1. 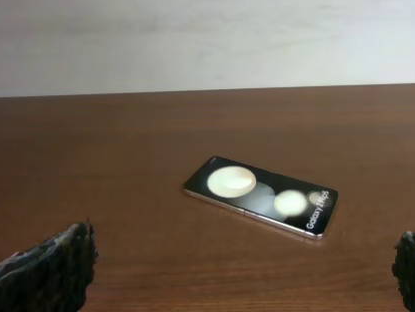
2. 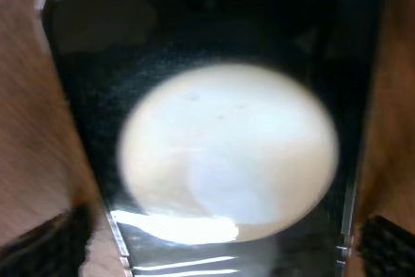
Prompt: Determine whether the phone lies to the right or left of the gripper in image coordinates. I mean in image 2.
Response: Right.

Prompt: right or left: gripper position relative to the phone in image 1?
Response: Left.

